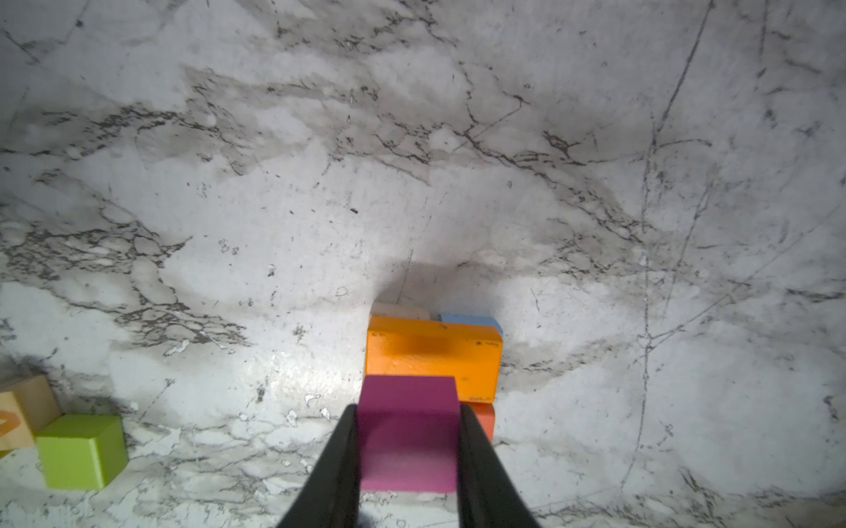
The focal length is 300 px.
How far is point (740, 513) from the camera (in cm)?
17.9
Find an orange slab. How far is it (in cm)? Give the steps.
Pixel: (410, 347)
Opposite edges: (366, 352), (499, 366)
Apparent span = √((499 - 366)² + (366 - 352)²) = 134 px
True span ≈ 5.7 cm
Depth = focal length · true span / apparent span = 300 · 5.7 / 134 = 12.8 cm
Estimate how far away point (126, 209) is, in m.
0.14
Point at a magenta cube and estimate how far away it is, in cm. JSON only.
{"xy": [410, 408], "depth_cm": 8.5}
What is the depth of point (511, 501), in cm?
5.9
